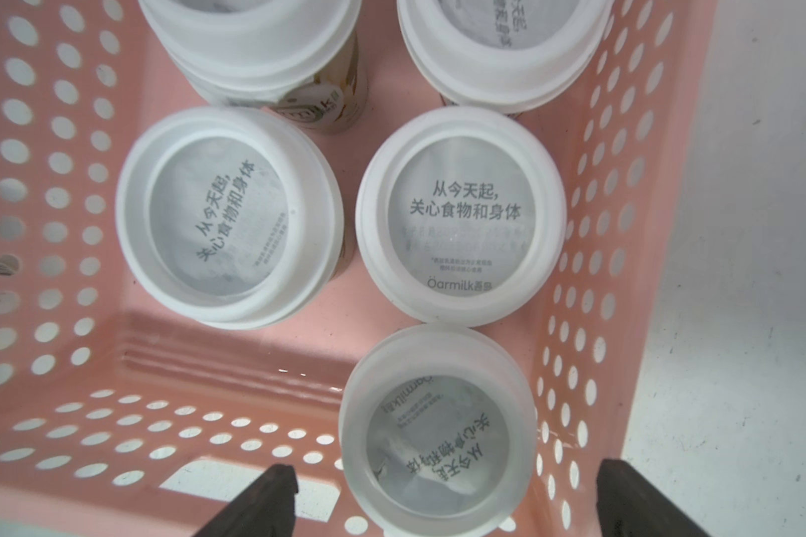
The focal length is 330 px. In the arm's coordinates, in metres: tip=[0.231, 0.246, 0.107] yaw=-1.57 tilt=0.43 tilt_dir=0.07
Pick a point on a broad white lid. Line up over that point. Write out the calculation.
Broad white lid: at (462, 148)
Where the gripper would land: (437, 373)
Gap right in the image ≈ 0.007 m
Gap up in the image ≈ 0.092 m
Image right, in the arm's axes = (cos(yaw), sin(yaw)) = (cos(-1.57), sin(-1.57)) = (0.001, -1.000)
Image up, in the arm's axes = (-sin(yaw), cos(yaw)) = (1.000, 0.001)
Move = gap right × image right + gap up × image up = 0.007 × (0.001, -1.000) + 0.092 × (1.000, 0.001) = (0.092, -0.007) m
New position = tip + move = (0.231, 0.246) + (0.092, -0.007) = (0.323, 0.239) m
Distance to move = √(0.092² + (-0.007)²) = 0.092 m
Lined up already (within 0.02 m)? 0.092 ≥ 0.02, so no
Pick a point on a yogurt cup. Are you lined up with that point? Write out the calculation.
Yogurt cup: at (502, 32)
Where the gripper would land: (437, 373)
Gap right in the image ≈ 0.019 m
Gap up in the image ≈ 0.129 m
Image right, in the arm's axes = (cos(yaw), sin(yaw)) = (cos(-1.57), sin(-1.57)) = (0.001, -1.000)
Image up, in the arm's axes = (-sin(yaw), cos(yaw)) = (1.000, 0.001)
Move = gap right × image right + gap up × image up = 0.019 × (0.001, -1.000) + 0.129 × (1.000, 0.001) = (0.129, -0.019) m
New position = tip + move = (0.231, 0.246) + (0.129, -0.019) = (0.360, 0.227) m
Distance to move = √(0.129² + (-0.019)²) = 0.130 m
Lined up (within 0.02 m)? 0.130 ≥ 0.02, so no
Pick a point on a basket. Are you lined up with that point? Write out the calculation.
Basket: at (83, 391)
Where the gripper would land: (437, 373)
Gap right in the image ≈ -0.184 m
Gap up in the image ≈ -0.005 m
Image right, in the arm's axes = (cos(yaw), sin(yaw)) = (cos(-1.57), sin(-1.57)) = (0.001, -1.000)
Image up, in the arm's axes = (-sin(yaw), cos(yaw)) = (1.000, 0.001)
Move = gap right × image right + gap up × image up = -0.184 × (0.001, -1.000) + (-0.005) × (1.000, 0.001) = (-0.005, 0.184) m
New position = tip + move = (0.231, 0.246) + (-0.005, 0.184) = (0.226, 0.430) m
Distance to move = √((-0.005)² + 0.184²) = 0.184 m
Lined up (within 0.02 m)? 0.184 ≥ 0.02, so no
